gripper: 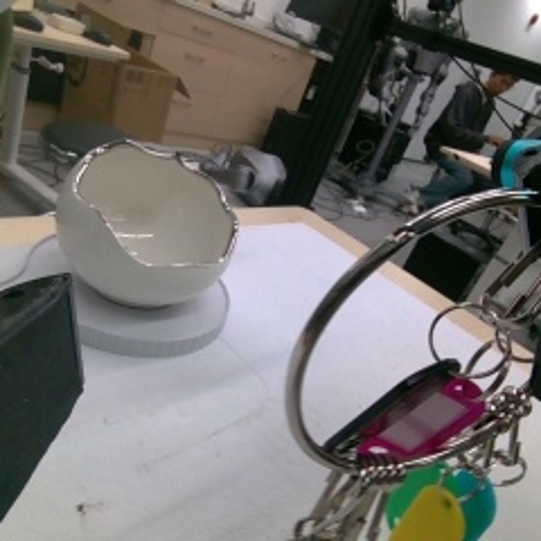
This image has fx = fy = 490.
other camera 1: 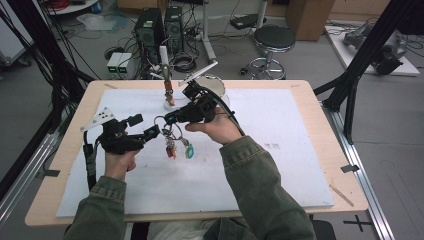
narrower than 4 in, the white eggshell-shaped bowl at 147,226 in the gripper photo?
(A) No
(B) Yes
A
